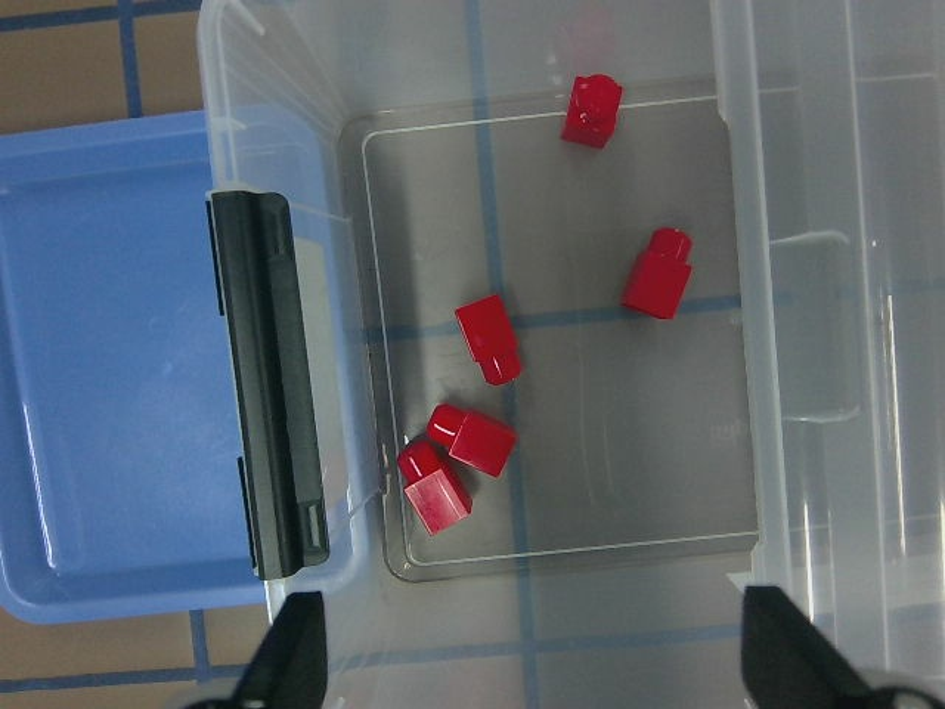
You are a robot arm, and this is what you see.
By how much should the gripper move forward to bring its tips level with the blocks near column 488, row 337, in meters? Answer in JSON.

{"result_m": 0.288}

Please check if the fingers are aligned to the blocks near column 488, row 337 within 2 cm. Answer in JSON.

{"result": false}

